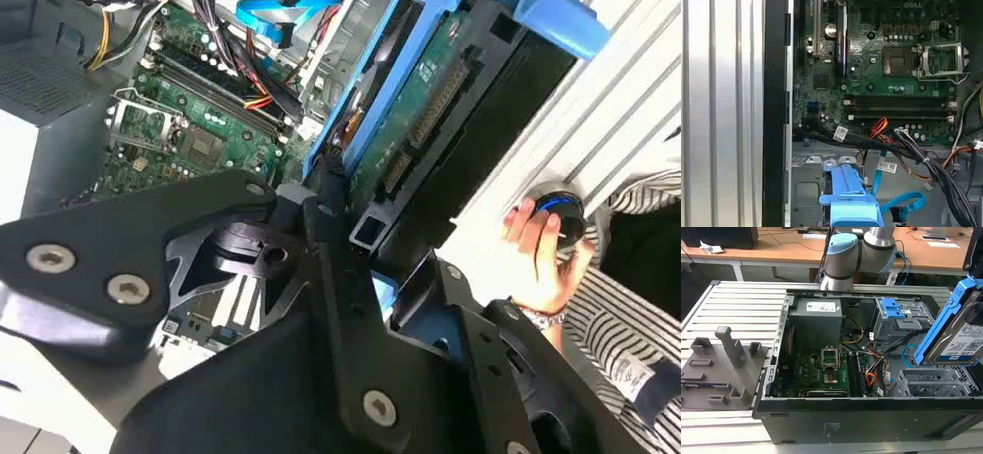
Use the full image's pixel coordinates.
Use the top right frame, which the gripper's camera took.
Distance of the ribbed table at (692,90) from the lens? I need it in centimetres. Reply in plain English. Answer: Measured from the camera, the ribbed table at (692,90) is 47.6 centimetres away.
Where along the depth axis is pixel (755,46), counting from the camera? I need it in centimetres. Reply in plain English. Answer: The distance between the lens and pixel (755,46) is 48.5 centimetres.
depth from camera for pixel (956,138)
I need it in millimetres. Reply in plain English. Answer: Along the camera's viewing axis, pixel (956,138) is 458 millimetres out.
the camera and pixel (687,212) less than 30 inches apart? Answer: Yes
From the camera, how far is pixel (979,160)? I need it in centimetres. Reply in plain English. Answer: From the viewpoint of this photo, pixel (979,160) is 38.8 centimetres away.
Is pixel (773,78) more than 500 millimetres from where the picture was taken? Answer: No
